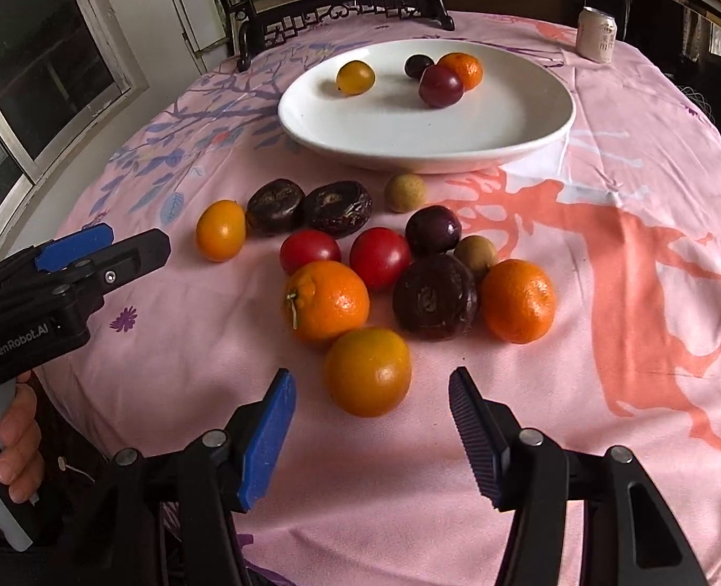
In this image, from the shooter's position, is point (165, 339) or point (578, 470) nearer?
point (578, 470)

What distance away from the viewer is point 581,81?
26.0 centimetres

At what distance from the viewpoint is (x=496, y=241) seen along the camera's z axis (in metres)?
0.175

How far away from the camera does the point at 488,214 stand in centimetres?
18.7

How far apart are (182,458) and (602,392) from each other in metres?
0.169

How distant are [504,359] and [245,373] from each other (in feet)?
0.422

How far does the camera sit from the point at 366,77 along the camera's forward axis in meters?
0.262

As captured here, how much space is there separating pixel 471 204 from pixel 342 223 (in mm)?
83

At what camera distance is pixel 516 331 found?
0.128m

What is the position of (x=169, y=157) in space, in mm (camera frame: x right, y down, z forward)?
(-234, -163, 322)

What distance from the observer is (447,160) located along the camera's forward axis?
0.552 ft

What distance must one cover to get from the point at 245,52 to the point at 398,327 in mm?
592

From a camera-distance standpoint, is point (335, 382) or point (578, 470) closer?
point (578, 470)

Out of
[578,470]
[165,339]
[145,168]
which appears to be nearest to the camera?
[578,470]

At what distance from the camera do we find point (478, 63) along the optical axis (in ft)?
0.770

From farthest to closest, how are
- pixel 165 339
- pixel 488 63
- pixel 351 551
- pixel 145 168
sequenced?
1. pixel 145 168
2. pixel 488 63
3. pixel 165 339
4. pixel 351 551

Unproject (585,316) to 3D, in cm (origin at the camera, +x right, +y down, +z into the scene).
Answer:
(11.6, 1.2, 14.0)

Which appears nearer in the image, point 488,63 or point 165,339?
point 165,339

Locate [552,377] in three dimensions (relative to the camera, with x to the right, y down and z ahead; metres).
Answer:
(0.089, 0.040, 0.130)

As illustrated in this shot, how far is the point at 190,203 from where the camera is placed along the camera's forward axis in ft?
0.823

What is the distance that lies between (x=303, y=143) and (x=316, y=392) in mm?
161

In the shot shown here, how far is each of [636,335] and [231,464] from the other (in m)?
0.190

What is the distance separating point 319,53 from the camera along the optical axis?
40.1cm
